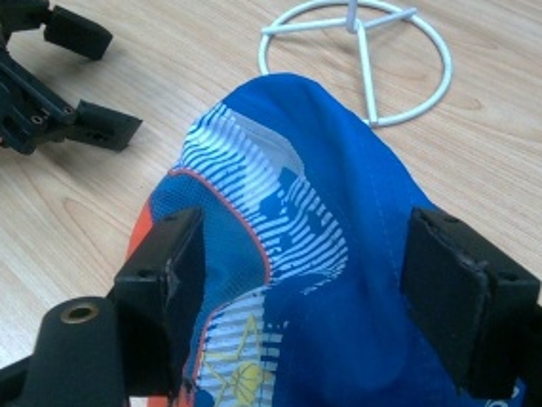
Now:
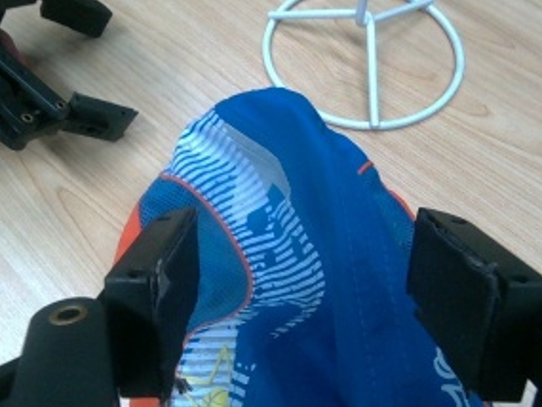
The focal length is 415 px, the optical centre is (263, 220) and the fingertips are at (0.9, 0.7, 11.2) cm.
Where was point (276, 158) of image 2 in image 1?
[286, 139]
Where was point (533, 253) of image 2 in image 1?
out of view
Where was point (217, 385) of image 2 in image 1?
[246, 358]
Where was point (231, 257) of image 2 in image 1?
[246, 244]
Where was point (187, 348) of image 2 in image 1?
[210, 326]
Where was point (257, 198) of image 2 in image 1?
[268, 185]
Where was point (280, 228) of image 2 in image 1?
[294, 208]
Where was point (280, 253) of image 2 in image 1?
[296, 234]
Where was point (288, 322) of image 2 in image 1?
[315, 285]
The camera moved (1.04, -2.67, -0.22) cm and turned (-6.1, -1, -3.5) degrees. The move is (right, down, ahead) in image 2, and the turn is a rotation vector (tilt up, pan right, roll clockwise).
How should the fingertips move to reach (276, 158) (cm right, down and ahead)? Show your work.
Match in image 1: (286, 139)
Lens distortion: small
With the camera's turn undone = (286, 139) rotated by (6.1, 1, 3.5) degrees = (300, 94)
Parallax in y = 94 − 158 = -64 px
Pixels from centre = 94 − 220 = -126 px
Depth = (focal length × move down − pixels from centre × move ahead) / parallax = (415 × (-2.67) − (-126) × (-0.22)) / (-64) = (-1108.05 − 27.72) / (-64) = -1135.77 / (-64) = 17.7 cm
Right of the camera = (x − centre x) × depth / focal length = (276 − 263) × 17.7 / 415 = 0.6 cm
Down from the camera = (y − centre y) × depth / focal length = (158 − 220) × 17.7 / 415 = -2.6 cm
Offset = (right, down, depth) − fingertips = (0.6, -2.6, 17.7) − (0.9, 0.7, 11.2) = (-0.3, -3.3, 6.5) cm
Would closing now pinch that exact spot? no
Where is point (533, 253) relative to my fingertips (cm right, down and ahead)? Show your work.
Match in image 1: out of view, so can't triangulate
Depth by eye ≈ 23.1 cm
Right of the camera ≈ 15.2 cm
Down from the camera ≈ 1.9 cm
Offset = (right, down, depth) − fingertips = (15.2, 1.9, 23.1) − (0.9, 0.7, 11.2) = (14.3, 1.2, 11.9) cm
Would closing now pinch that exact spot? no
